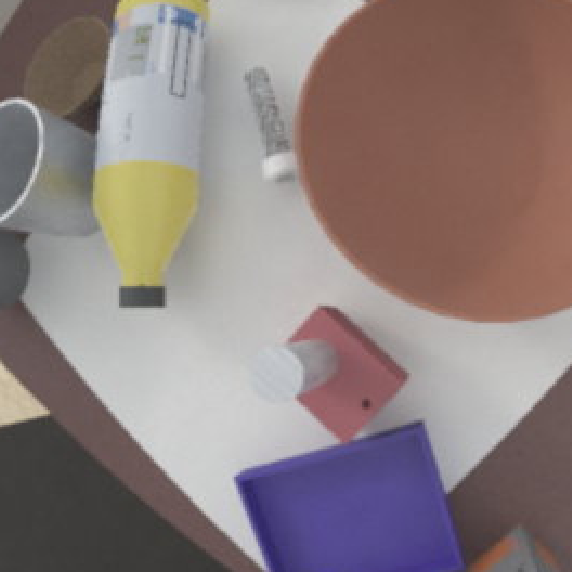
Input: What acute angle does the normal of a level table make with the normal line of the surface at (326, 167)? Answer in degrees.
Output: roughly 64 degrees
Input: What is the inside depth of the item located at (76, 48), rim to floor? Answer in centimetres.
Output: roughly 3.5 cm
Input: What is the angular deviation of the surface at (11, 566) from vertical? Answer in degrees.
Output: roughly 0 degrees
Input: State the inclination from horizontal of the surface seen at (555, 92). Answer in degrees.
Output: roughly 42 degrees
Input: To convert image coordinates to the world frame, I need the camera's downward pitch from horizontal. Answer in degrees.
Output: roughly 72 degrees
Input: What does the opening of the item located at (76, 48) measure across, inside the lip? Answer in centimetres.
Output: roughly 8.5 cm
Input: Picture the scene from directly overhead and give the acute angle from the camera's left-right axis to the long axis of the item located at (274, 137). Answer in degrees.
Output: roughly 74 degrees
